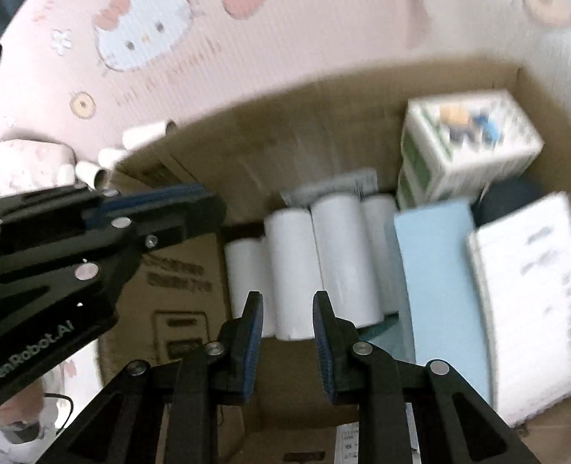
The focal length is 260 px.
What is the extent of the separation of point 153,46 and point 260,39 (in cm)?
19.9

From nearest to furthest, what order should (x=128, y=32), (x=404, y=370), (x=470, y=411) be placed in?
1. (x=470, y=411)
2. (x=404, y=370)
3. (x=128, y=32)

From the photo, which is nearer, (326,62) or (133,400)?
(133,400)

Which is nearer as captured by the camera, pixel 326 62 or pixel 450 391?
pixel 450 391

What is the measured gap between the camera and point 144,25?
300 mm

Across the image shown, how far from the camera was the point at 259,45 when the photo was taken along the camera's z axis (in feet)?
1.18

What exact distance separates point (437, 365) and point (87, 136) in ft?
2.09

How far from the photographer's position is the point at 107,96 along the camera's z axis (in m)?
0.38

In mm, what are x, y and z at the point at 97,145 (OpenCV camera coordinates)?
(-409, -186, 433)

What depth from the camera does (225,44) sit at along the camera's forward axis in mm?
357

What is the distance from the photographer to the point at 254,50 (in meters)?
0.36

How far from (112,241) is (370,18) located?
456mm

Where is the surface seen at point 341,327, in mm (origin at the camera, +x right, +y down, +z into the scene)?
(21, 35, 90)

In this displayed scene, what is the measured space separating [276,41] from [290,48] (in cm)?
2.8

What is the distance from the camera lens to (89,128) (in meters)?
0.40

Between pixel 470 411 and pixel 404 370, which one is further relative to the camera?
pixel 404 370

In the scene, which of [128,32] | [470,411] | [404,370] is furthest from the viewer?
[128,32]

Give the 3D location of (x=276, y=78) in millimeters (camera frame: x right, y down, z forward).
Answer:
(-15, -265, 395)

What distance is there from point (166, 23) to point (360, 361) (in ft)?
1.71

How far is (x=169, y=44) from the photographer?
0.34m

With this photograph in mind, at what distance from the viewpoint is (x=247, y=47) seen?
362 mm

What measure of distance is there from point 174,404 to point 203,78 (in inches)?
19.32

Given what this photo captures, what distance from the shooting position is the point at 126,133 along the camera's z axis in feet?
1.38
